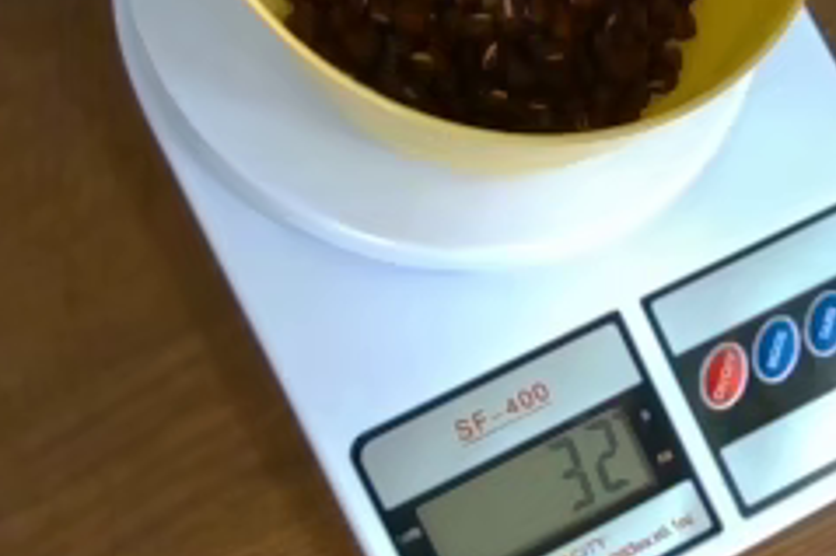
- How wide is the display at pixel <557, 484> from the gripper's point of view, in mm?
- Approximately 20 mm.
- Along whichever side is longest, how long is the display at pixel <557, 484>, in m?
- It measures roughly 0.051 m.
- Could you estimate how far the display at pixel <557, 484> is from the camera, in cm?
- 25.5 cm.
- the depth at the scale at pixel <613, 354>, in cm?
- Around 25.7 cm.
